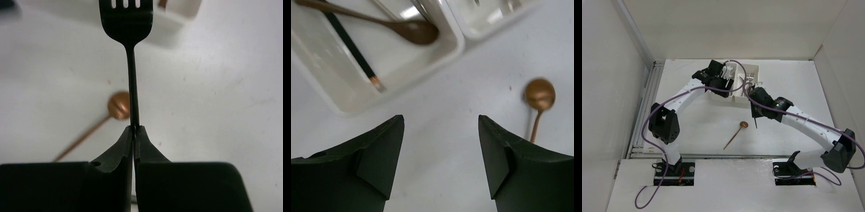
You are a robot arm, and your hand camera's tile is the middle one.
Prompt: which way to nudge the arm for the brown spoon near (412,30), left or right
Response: Left

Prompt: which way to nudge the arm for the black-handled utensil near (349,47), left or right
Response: Left

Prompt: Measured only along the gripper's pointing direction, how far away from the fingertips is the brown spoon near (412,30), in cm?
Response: 12.8 cm

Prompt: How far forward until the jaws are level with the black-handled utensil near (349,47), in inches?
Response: 4.8 in

